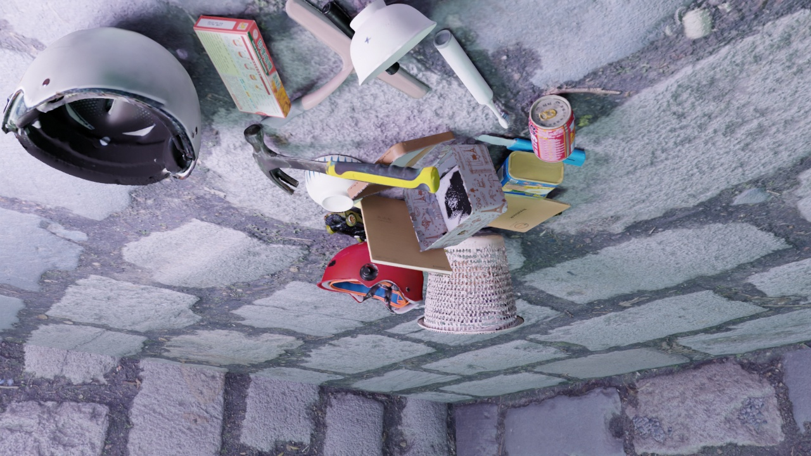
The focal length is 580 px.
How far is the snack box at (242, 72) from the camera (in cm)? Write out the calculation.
Opposite edges: (221, 17), (277, 117)
Actual size parallel to the image plane ≈ 15.4 cm
Apparent size = √((277 − 221)² + (117 − 17)²) = 115 px
Distance from the camera = focal length × actual size / apparent size = 580 × 15.4 / 115 = 77.7 cm
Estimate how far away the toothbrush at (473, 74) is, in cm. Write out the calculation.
Opposite edges: (437, 32), (506, 128)
Actual size parallel to the image plane ≈ 16.8 cm
Apparent size = √((506 − 437)² + (128 − 32)²) = 118 px
Distance from the camera = focal length × actual size / apparent size = 580 × 16.8 / 118 = 82.6 cm
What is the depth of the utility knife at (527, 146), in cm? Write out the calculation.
Opposite edges: (475, 138), (586, 158)
Actual size parallel to the image plane ≈ 18.8 cm
Apparent size = √((586 − 475)² + (158 − 138)²) = 113 px
Distance from the camera = focal length × actual size / apparent size = 580 × 18.8 / 113 = 96.5 cm
